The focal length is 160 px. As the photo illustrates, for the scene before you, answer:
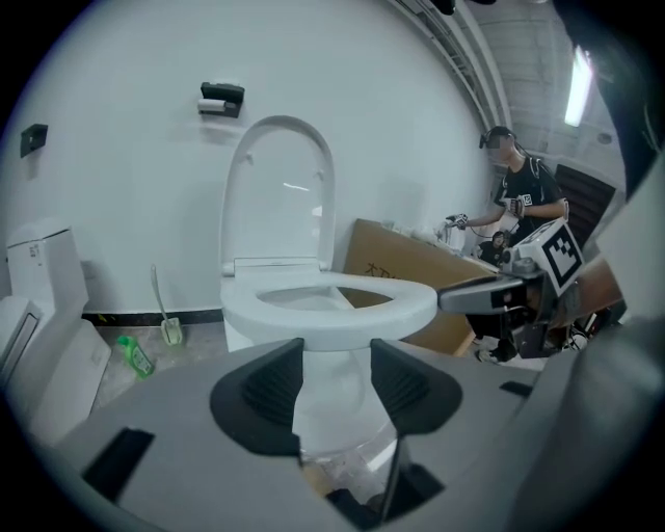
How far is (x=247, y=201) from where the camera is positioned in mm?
428

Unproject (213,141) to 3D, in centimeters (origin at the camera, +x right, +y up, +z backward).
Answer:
(-48.4, 49.4, -43.1)

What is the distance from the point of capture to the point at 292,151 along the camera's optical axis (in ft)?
1.505

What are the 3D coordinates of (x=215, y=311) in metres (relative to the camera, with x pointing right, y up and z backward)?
(-0.644, -0.244, -0.710)

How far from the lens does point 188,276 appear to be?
58.4 centimetres

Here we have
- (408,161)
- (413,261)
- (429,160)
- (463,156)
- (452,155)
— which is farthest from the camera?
(463,156)

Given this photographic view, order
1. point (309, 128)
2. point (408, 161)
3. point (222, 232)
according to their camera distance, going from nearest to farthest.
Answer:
1. point (222, 232)
2. point (309, 128)
3. point (408, 161)

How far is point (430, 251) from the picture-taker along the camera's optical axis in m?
0.579

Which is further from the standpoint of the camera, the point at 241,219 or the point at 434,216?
the point at 434,216

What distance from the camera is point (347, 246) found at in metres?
1.019

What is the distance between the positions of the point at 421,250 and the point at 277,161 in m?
0.641

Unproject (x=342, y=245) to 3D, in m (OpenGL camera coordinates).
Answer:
(0.045, 0.129, -0.992)

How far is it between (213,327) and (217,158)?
82.1 cm

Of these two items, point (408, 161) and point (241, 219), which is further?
point (408, 161)

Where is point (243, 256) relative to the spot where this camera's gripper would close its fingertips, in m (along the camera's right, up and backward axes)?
(-0.302, 0.085, -0.352)

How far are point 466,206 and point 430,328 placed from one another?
7.933 feet

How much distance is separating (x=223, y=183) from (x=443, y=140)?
5.964ft

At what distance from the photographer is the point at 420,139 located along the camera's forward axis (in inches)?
37.36

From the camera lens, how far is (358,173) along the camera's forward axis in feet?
2.715

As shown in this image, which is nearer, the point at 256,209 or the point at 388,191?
the point at 256,209

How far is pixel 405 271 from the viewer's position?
675 millimetres

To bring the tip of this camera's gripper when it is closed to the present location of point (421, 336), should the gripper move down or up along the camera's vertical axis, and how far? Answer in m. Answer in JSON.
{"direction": "down", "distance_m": 0.249}

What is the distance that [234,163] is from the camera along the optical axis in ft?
1.174

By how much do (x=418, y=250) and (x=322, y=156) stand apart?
21.25 inches

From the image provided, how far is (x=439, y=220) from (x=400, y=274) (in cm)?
133.7

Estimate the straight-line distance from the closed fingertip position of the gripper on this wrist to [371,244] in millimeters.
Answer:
783

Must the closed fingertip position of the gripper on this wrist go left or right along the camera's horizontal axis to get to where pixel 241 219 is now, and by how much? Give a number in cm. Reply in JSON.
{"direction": "left", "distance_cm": 29.6}
